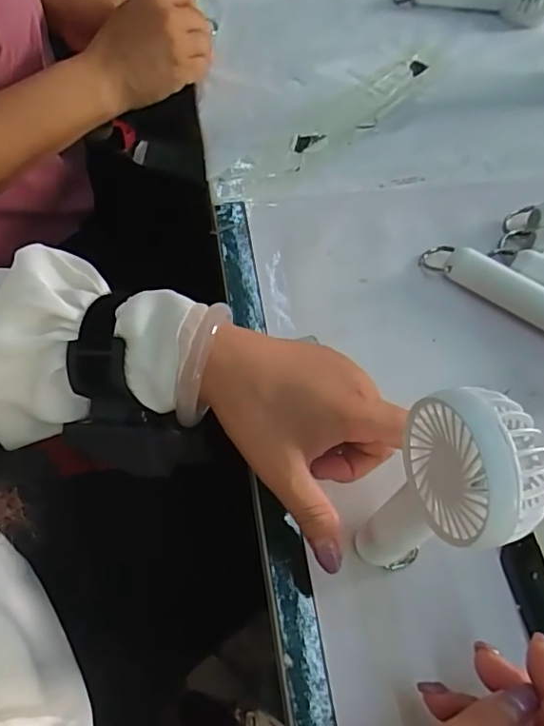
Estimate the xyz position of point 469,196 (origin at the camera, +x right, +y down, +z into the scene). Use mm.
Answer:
(161, -138, 488)

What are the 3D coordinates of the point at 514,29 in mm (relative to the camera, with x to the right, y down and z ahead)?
(251, -352, 634)

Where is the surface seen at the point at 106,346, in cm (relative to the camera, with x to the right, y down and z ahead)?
(-8.9, -0.9, 28.7)

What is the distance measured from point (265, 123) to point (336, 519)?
38.0 centimetres

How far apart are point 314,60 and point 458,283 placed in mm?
300

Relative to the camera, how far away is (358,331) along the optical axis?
410 mm

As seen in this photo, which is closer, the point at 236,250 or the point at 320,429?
the point at 320,429

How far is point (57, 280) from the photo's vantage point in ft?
1.01

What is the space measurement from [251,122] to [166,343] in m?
0.32

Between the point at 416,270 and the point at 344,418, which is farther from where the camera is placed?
the point at 416,270

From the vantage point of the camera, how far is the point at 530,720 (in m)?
0.23

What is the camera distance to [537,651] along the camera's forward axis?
0.803ft

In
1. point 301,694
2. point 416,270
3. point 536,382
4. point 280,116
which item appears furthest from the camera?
point 280,116

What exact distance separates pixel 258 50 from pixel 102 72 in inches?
7.52

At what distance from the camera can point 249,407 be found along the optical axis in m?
0.27

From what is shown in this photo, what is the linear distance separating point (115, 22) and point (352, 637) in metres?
0.49

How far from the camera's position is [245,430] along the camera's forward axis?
0.28 meters

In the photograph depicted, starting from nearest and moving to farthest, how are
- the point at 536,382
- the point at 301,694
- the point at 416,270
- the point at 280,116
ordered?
1. the point at 301,694
2. the point at 536,382
3. the point at 416,270
4. the point at 280,116

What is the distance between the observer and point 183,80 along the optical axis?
0.50 metres

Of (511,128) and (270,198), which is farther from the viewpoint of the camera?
(511,128)

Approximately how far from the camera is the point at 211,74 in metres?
0.55

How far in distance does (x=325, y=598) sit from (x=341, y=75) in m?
0.49

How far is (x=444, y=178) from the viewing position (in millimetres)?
495
